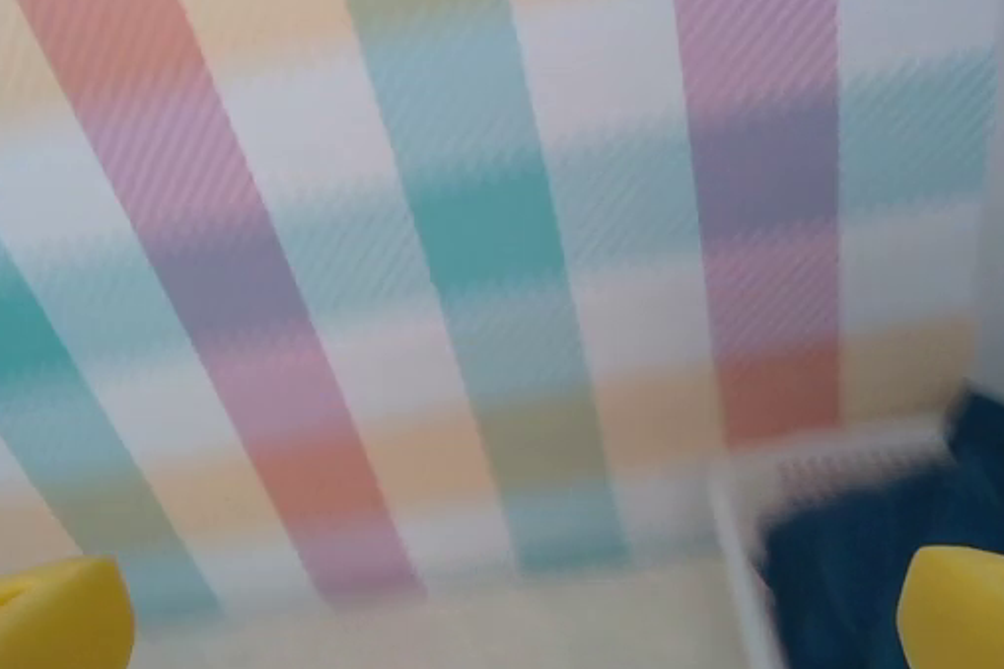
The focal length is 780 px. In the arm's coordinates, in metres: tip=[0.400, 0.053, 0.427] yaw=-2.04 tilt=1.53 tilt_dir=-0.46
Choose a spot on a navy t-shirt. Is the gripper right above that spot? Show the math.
Navy t-shirt: pixel (864, 614)
Spot straight below the gripper: below the image
Offset right in the image ≈ 0.127 m
Offset up in the image ≈ 0.205 m
Image right, in the arm's axes = (cos(yaw), sin(yaw)) = (cos(-2.04), sin(-2.04)) = (-0.452, -0.892)
Image up, in the arm's axes = (-sin(yaw), cos(yaw)) = (0.892, -0.452)
Move = offset right × image right + offset up × image up = 0.127 × (-0.452, -0.892) + 0.205 × (0.892, -0.452) = (0.125, -0.206) m
Target = tip + move = (0.400, 0.053) + (0.125, -0.206) = (0.525, -0.153) m
Length of the move = √(0.125² + (-0.206)²) = 0.241 m
Lined up (within 0.02 m)? 0.241 ≥ 0.02, so no
